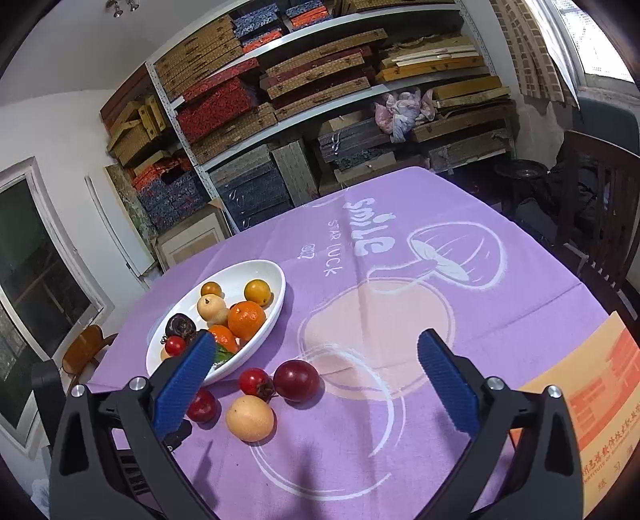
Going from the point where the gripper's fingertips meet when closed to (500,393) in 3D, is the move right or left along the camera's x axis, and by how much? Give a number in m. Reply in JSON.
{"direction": "right", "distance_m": 0.059}

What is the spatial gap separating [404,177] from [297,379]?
54.4 centimetres

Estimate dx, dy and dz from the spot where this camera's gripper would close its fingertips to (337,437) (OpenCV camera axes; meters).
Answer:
(0.015, 0.099, 0.027)

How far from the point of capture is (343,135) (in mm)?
1176

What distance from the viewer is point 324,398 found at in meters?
0.192

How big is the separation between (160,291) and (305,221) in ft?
1.602

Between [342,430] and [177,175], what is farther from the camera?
[177,175]

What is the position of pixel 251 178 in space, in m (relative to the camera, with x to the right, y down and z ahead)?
(-0.370, -0.486, 1.322)

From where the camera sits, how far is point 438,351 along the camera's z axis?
3.44 inches

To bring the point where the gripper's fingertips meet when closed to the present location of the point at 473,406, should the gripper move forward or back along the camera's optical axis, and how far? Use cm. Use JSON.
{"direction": "back", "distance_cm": 7.2}

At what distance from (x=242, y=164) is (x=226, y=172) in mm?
116

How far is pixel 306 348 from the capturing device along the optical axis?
0.816 feet

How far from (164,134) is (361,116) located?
1.277 meters

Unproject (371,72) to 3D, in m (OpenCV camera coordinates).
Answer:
(0.305, -1.048, 1.022)

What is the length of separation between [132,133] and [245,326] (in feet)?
5.742

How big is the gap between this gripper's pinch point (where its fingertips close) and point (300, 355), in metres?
0.132

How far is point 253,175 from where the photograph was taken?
4.305 feet

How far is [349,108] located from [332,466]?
1.489 m

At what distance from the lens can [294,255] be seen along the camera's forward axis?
17.66 inches

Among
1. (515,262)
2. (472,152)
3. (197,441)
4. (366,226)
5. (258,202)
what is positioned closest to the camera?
(197,441)

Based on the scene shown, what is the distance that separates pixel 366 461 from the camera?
13.0cm

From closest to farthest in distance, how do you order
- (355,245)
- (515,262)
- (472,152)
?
(515,262)
(355,245)
(472,152)

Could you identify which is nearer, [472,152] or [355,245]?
[355,245]

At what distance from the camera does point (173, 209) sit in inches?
57.72

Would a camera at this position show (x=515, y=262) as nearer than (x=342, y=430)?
No

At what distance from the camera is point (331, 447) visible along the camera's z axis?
150 mm

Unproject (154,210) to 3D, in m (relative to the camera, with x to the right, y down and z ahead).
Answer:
(-1.170, -0.383, 1.467)
